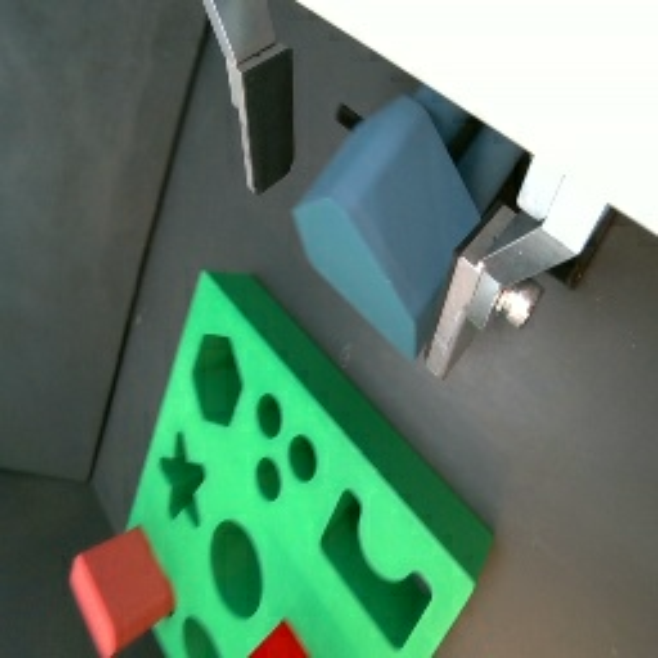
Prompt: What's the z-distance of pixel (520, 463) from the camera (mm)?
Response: 226 mm or so.

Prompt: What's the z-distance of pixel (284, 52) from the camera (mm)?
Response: Around 156 mm.

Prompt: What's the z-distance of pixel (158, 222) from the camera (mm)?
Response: Maybe 402 mm.

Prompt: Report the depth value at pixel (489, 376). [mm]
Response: Pixel (489, 376) sits about 234 mm away.

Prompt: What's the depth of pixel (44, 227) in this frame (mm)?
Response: Around 381 mm.

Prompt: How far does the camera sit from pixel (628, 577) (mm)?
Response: 200 mm or so.

